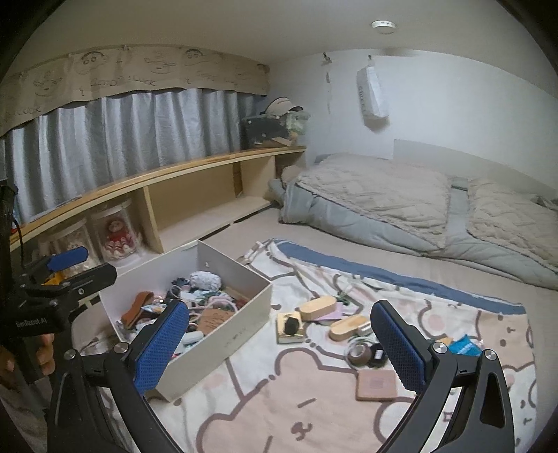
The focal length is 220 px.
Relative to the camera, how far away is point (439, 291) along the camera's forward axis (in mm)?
471

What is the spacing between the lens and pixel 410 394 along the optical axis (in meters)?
0.26

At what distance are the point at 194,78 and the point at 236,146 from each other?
0.50 meters

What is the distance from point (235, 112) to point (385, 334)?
1351mm

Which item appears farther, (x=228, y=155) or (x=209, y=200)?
(x=209, y=200)

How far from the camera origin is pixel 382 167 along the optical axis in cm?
92.0

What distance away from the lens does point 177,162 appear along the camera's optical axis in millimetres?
919

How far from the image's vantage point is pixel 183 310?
10.2 cm

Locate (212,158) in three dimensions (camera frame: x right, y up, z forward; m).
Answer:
(-0.261, 0.316, 0.760)

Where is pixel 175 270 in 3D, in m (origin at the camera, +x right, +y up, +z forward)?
(-0.275, -0.079, 0.512)

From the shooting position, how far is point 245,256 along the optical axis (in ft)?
2.21

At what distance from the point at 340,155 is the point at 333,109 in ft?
1.01

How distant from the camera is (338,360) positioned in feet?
1.19

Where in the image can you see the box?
[244,328]

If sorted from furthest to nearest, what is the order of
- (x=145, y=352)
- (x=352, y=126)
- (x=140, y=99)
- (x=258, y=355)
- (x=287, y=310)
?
(x=352, y=126) → (x=140, y=99) → (x=287, y=310) → (x=258, y=355) → (x=145, y=352)

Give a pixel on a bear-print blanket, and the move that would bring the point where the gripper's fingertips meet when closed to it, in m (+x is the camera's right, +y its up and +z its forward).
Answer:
(279, 401), offset (-0.003, -0.235, 0.160)

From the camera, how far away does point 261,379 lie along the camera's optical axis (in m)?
0.33

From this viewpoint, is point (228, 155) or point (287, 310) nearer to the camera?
point (287, 310)

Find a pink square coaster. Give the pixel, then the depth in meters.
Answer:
(377,383), 0.289 meters

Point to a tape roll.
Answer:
(359, 352)

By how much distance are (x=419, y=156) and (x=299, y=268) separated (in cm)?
90.7

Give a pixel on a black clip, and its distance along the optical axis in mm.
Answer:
(289, 328), 409 mm
